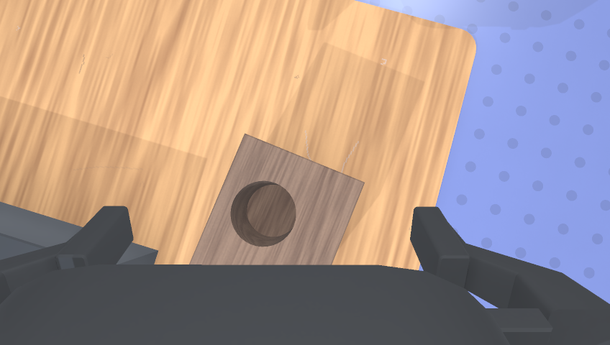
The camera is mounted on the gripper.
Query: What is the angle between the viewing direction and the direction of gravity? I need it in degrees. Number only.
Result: 4
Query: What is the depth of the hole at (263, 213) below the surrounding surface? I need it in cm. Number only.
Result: 4.4
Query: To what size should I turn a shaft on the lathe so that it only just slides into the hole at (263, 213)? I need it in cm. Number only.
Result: 2.7
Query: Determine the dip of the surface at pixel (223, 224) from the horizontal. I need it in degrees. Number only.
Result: 0
